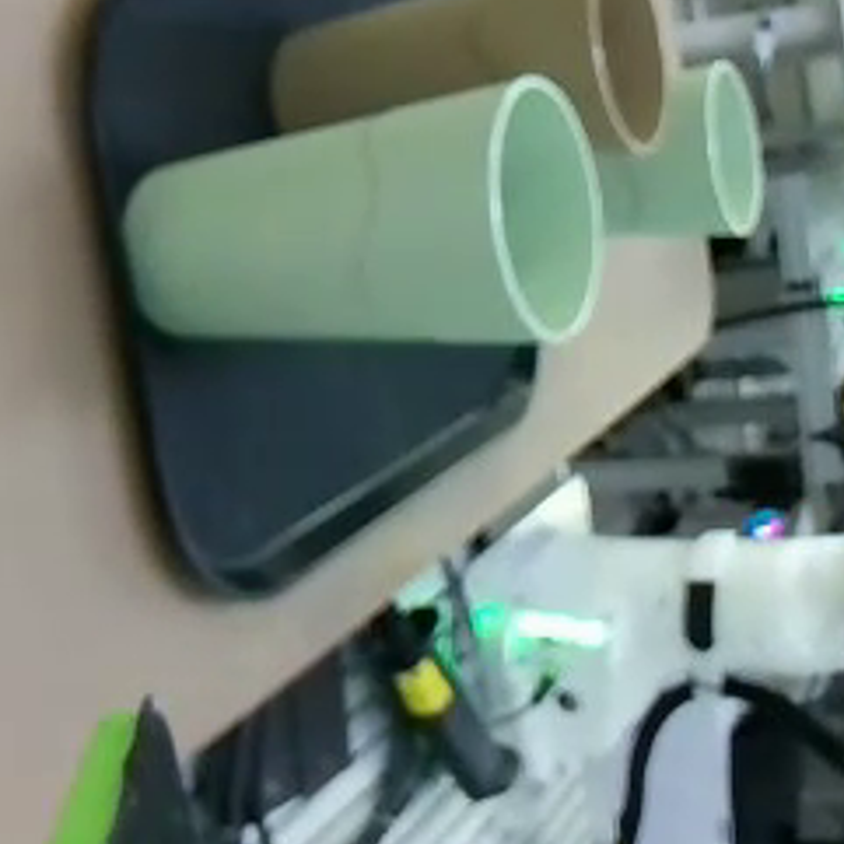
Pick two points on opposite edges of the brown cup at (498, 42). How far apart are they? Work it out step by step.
Actual size ≈ 15.8 cm
Edges: (305, 31), (665, 53)
Size in pixels = sqrt((665 - 305)^2 + (53 - 31)^2) = 361 px
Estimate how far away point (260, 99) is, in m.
0.553
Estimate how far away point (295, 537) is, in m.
0.541
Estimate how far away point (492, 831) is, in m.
0.965
